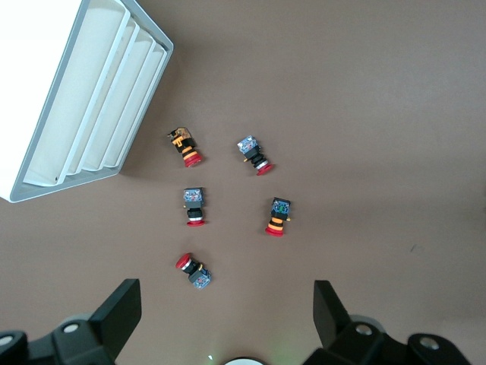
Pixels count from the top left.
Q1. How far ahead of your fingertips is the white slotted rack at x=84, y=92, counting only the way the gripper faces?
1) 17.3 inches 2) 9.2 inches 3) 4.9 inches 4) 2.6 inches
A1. 2

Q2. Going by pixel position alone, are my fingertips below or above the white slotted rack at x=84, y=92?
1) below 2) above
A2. 1

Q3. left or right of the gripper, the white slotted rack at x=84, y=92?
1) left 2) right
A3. 1

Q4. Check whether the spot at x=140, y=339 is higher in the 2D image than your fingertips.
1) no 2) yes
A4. 1

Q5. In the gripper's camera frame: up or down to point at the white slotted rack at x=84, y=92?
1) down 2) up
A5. 2

